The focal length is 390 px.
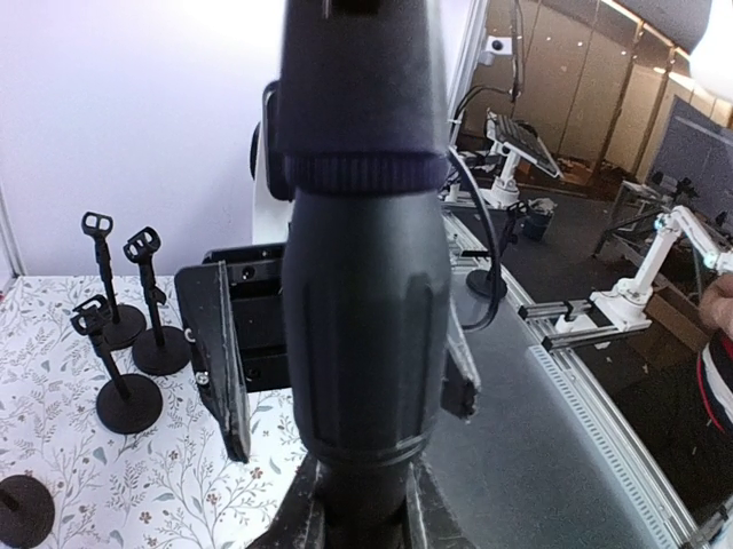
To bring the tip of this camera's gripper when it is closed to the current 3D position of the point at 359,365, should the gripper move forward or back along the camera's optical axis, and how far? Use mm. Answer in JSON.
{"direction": "back", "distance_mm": 43}

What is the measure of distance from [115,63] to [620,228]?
13.068ft

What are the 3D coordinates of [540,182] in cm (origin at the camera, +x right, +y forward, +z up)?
(198.8, 401.3, 97.8)

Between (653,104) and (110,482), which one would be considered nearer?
(110,482)

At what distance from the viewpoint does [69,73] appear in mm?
545

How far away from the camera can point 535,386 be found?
27.60 inches

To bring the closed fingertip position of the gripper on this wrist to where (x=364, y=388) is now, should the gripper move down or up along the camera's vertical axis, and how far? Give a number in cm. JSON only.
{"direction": "up", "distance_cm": 3.6}

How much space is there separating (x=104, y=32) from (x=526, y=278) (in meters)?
2.726

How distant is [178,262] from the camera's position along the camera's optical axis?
32.99 inches

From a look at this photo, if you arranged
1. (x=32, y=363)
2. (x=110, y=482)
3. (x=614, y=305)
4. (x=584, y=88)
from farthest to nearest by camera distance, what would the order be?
(x=584, y=88) → (x=614, y=305) → (x=32, y=363) → (x=110, y=482)

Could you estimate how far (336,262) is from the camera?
4.8cm

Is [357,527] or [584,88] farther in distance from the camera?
[584,88]

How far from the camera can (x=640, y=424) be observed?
71.6 cm

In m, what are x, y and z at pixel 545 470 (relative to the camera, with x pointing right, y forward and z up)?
(0.301, 0.538, -0.332)

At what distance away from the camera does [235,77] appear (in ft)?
2.133

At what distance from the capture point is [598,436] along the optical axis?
1.978 feet

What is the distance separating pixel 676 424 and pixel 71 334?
53.91 inches

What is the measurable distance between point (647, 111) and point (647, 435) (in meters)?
4.900

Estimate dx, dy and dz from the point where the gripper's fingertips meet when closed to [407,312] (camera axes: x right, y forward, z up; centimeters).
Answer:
(0.5, -4.5, 4.6)

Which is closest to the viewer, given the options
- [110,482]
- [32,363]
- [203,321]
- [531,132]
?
[203,321]

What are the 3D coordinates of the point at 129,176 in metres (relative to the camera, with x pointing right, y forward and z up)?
(-0.485, 0.701, 0.193)

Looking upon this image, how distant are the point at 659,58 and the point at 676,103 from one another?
106.9 cm

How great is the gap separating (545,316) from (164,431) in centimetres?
86.2

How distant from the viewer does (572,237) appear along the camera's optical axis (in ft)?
11.325

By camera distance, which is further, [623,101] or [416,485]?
[623,101]

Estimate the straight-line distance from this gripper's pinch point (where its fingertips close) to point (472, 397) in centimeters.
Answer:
4.6

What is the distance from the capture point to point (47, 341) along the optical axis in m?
0.565
